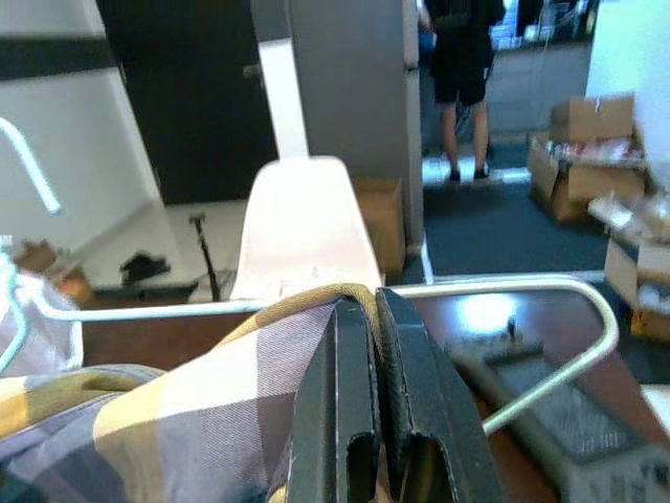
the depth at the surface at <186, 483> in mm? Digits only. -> 126
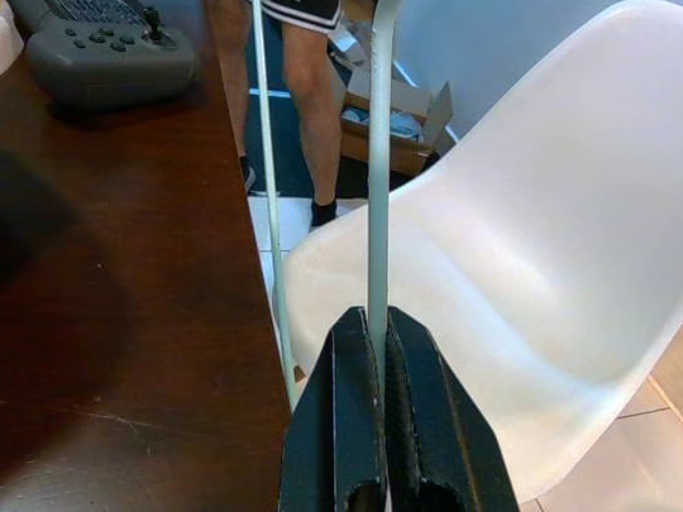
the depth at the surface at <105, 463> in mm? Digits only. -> 163
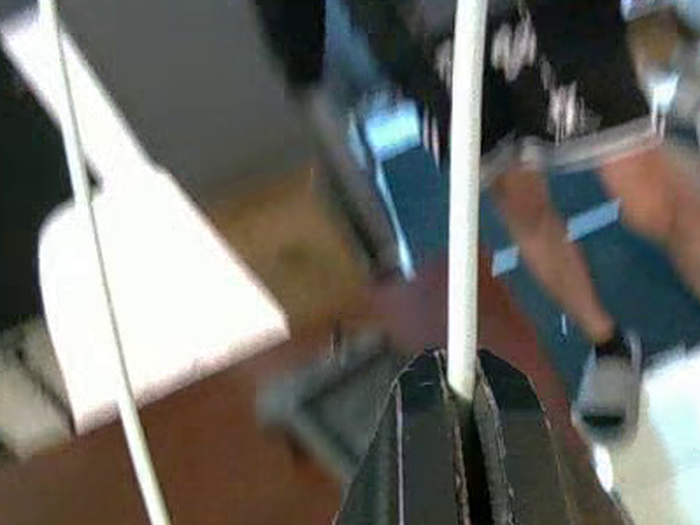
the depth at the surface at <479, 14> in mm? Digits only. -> 96
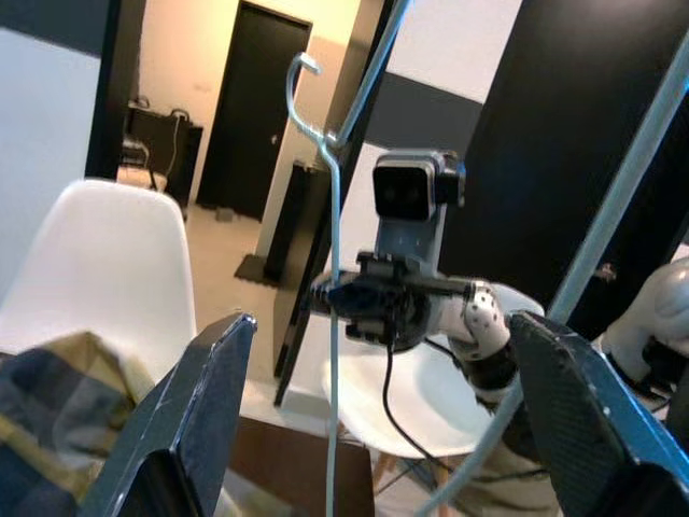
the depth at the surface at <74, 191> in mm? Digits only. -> 969
